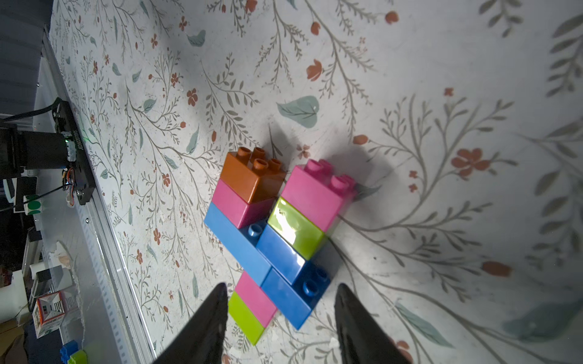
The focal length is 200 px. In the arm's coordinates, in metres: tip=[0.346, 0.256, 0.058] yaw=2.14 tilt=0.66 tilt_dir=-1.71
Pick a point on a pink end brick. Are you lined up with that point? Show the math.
Pink end brick: pixel (320, 193)
Spot straight below the gripper: (304, 272)
Error right in the image ~ 0.009 m
Error up in the image ~ 0.043 m
Image right, in the arm's axes = (cos(yaw), sin(yaw)) = (cos(2.14), sin(2.14)) = (-0.539, 0.842)
Image up, in the arm's axes = (-sin(yaw), cos(yaw)) = (-0.842, -0.539)
Move = error right * image right + error up * image up = 0.009 * (-0.539, 0.842) + 0.043 * (-0.842, -0.539) = (-0.041, -0.016) m
Target = tip + move = (0.346, 0.256) + (-0.041, -0.016) = (0.305, 0.240) m
Length of the move = sqrt((-0.041)**2 + (-0.016)**2) = 0.044 m
Lined up (within 0.02 m)? 0.044 >= 0.02, so no
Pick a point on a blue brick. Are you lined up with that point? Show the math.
Blue brick: pixel (240, 243)
Spot straight below the gripper: (304, 272)
Error right in the image ~ -0.048 m
Error up in the image ~ 0.007 m
Image right, in the arm's axes = (cos(yaw), sin(yaw)) = (cos(2.14), sin(2.14)) = (-0.539, 0.842)
Image up, in the arm's axes = (-sin(yaw), cos(yaw)) = (-0.842, -0.539)
Move = error right * image right + error up * image up = -0.048 * (-0.539, 0.842) + 0.007 * (-0.842, -0.539) = (0.020, -0.044) m
Target = tip + move = (0.346, 0.256) + (0.020, -0.044) = (0.366, 0.212) m
Length of the move = sqrt(0.020**2 + (-0.044)**2) = 0.048 m
Lined up (within 0.02 m)? 0.048 >= 0.02, so no
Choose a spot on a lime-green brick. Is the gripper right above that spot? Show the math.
Lime-green brick: pixel (294, 228)
Spot straight below the gripper: (304, 272)
Error right in the image ~ -0.007 m
Error up in the image ~ 0.023 m
Image right, in the arm's axes = (cos(yaw), sin(yaw)) = (cos(2.14), sin(2.14)) = (-0.539, 0.842)
Image up, in the arm's axes = (-sin(yaw), cos(yaw)) = (-0.842, -0.539)
Move = error right * image right + error up * image up = -0.007 * (-0.539, 0.842) + 0.023 * (-0.842, -0.539) = (-0.016, -0.018) m
Target = tip + move = (0.346, 0.256) + (-0.016, -0.018) = (0.330, 0.238) m
Length of the move = sqrt((-0.016)**2 + (-0.018)**2) = 0.024 m
Lined up (within 0.02 m)? 0.024 >= 0.02, so no
